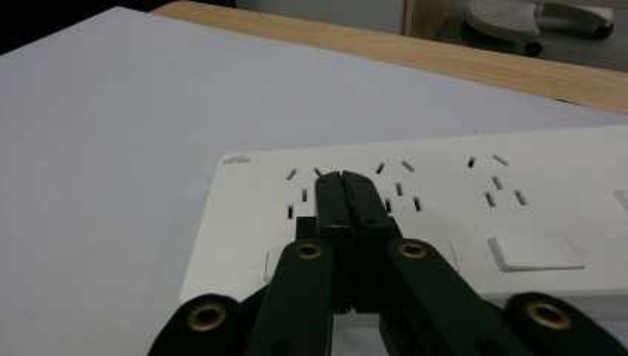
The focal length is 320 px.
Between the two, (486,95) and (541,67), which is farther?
(541,67)

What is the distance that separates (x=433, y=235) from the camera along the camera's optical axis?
0.130m

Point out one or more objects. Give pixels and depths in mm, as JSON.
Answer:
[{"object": "power strip", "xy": [517, 193], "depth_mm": 141}]

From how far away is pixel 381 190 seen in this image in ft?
0.488

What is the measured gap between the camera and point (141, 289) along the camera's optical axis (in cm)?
15.4

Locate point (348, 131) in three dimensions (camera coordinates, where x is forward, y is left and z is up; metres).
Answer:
(0.219, -0.024, 0.031)

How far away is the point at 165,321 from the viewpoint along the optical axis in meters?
0.142

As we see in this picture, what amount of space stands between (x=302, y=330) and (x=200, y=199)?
153mm

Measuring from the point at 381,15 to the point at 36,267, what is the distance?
1.400 metres

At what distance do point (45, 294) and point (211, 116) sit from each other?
14.8 cm

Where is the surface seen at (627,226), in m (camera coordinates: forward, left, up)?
(0.124, -0.121, -0.019)

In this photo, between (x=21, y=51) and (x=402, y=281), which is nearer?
(x=402, y=281)

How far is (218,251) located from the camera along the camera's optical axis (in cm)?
13.6

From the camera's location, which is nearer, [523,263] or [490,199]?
[523,263]

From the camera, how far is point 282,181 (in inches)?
6.26

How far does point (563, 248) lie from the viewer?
0.119 metres

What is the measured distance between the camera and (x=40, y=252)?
0.175 meters

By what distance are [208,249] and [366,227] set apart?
86 millimetres
